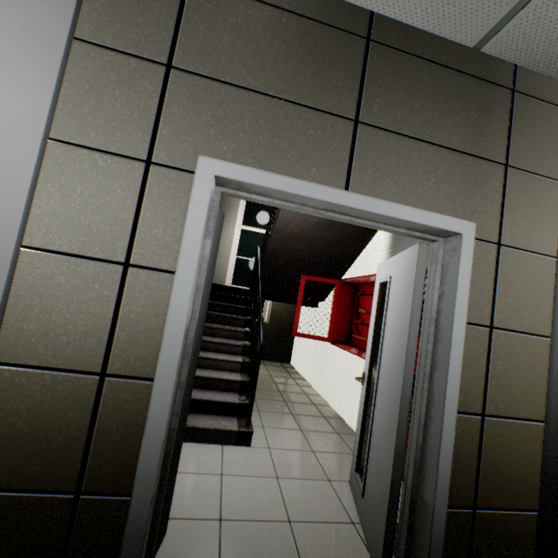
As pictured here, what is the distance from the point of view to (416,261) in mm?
1818

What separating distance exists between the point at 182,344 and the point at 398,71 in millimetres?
1913

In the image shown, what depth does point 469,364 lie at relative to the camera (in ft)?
5.22

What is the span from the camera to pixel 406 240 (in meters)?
3.44

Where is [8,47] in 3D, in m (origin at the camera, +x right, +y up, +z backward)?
(-1.19, 1.01, -1.22)

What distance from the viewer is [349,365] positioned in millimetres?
4320

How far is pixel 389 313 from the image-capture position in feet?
7.21

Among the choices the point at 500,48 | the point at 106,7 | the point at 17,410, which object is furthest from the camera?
the point at 500,48

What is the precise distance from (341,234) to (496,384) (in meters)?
2.96

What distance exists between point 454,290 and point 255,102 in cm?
147

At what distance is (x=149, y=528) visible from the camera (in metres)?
1.27

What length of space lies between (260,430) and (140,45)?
3.64m

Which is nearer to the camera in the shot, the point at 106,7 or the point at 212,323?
the point at 106,7

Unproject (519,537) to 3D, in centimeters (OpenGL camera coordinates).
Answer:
(136, -147, -158)

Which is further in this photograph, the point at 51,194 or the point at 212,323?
the point at 212,323

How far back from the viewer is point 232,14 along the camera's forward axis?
1.45 meters

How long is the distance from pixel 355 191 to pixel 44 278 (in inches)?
60.9

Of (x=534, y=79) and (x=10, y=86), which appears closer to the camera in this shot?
(x=10, y=86)

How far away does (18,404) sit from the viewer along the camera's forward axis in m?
1.18

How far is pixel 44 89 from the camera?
1237mm

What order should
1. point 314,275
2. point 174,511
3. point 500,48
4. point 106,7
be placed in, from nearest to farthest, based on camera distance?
point 106,7 → point 500,48 → point 174,511 → point 314,275

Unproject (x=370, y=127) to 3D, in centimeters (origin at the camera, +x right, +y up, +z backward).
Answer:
(52, 85, -156)

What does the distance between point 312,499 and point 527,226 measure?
256 cm
